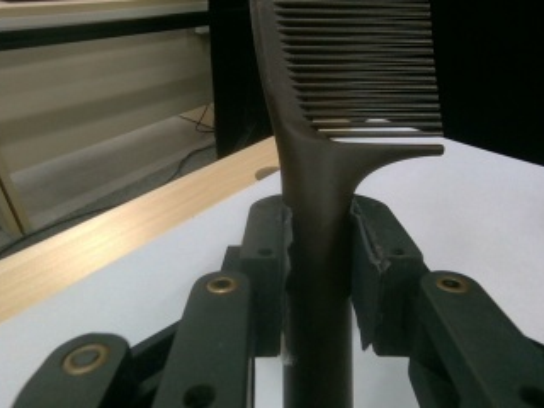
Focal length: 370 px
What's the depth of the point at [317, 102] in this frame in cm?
8.4 cm.
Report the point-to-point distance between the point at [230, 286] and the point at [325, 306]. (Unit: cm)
2.7 cm.
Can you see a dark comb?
Yep.
